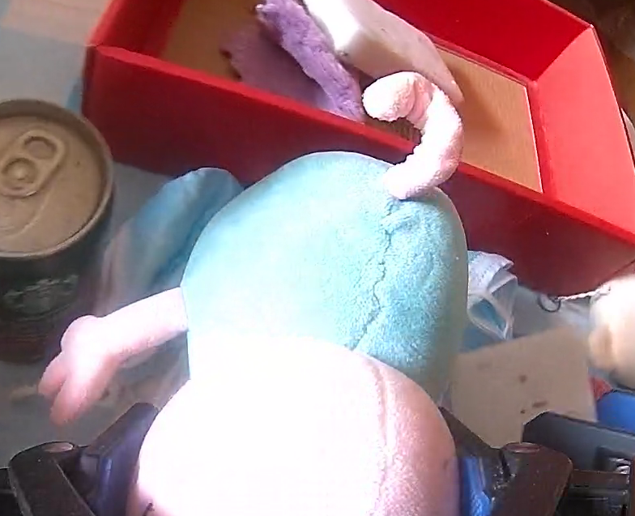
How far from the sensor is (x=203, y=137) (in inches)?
9.97

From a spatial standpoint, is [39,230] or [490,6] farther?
[490,6]

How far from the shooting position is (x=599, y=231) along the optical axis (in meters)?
0.276

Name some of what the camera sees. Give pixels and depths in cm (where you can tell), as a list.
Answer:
- teal-and-pink plush toy (319, 299)
- open red cardboard box (587, 185): 34.4 cm

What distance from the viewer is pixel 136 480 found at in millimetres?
100

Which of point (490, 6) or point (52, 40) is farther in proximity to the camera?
point (490, 6)

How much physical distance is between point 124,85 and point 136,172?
0.055m

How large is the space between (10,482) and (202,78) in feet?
0.581

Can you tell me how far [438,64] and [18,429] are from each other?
0.300m

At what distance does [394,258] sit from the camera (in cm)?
13.4

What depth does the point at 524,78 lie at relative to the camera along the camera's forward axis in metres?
0.420

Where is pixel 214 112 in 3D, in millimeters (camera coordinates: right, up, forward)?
(-41, 59, 238)

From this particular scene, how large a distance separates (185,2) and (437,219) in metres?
0.262

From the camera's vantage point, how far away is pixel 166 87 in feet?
0.748

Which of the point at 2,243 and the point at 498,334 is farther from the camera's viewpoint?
the point at 498,334

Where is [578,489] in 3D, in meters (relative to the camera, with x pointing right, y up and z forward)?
(0.043, -0.038, 0.088)

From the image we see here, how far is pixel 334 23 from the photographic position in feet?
0.966

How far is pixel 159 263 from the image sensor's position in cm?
22.7
